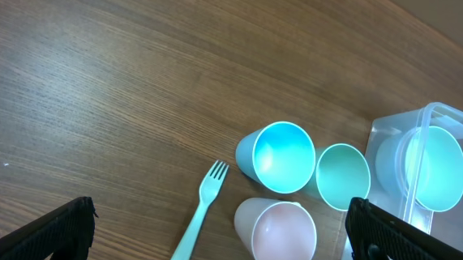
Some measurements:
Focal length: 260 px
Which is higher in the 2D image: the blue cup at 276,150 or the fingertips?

The blue cup at 276,150

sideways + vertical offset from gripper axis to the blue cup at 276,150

Right by 72 millimeters, down by 123 millimeters

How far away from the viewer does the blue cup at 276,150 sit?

352 millimeters

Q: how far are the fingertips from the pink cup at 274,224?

222 millimeters

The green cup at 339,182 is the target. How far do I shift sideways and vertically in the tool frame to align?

Right by 150 millimeters, down by 151 millimeters

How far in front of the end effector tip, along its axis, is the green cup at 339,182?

194 millimeters

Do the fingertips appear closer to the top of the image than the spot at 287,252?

Yes

